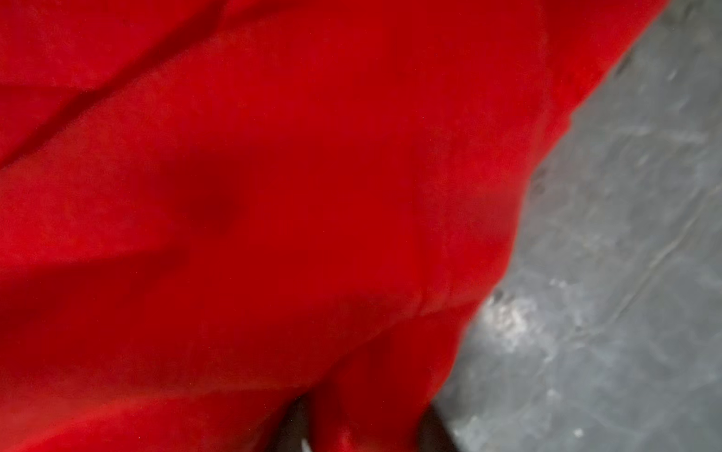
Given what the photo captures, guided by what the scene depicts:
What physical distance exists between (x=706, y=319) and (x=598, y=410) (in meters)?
0.040

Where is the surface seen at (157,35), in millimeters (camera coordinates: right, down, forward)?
(-47, -41, 74)

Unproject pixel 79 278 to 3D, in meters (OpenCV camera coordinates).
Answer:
(-0.068, 0.012, 0.076)

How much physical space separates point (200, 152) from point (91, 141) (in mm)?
24

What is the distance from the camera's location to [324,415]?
0.088m

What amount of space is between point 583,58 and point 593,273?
0.054m

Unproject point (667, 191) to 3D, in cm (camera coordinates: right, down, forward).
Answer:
(8.4, -0.9, 8.4)

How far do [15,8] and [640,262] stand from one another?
0.544ft

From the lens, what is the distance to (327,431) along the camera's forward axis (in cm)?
8.8

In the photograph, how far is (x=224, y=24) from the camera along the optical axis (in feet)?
0.237

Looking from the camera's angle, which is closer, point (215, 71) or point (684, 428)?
point (215, 71)

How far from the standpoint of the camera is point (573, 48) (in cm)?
7.4

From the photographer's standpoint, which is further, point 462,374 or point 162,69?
point 462,374

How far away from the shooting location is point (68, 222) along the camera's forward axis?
74mm

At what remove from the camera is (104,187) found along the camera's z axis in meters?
0.073

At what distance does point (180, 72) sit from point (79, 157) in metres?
0.030

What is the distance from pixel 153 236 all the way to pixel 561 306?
4.38 inches

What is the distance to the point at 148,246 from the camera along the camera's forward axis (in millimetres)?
76

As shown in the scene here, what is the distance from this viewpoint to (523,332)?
0.091 m

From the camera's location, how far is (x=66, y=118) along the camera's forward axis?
7.5cm

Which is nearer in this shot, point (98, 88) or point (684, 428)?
point (98, 88)
